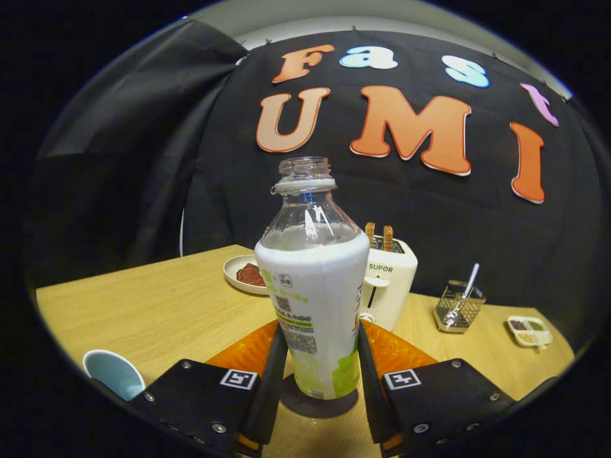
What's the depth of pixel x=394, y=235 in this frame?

51.1 centimeters

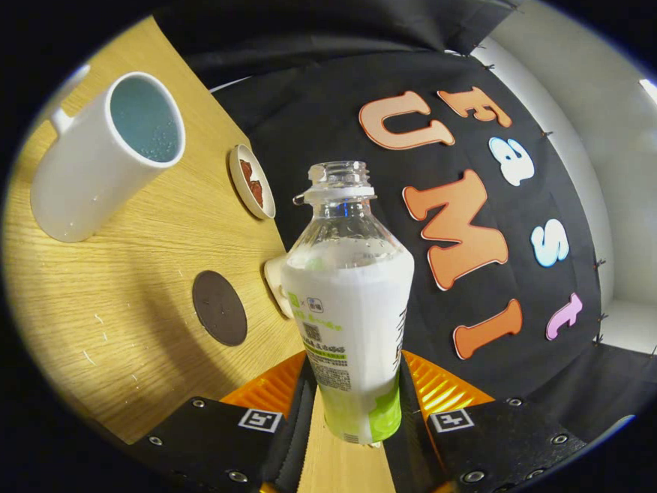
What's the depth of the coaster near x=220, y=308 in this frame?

23.7 centimeters

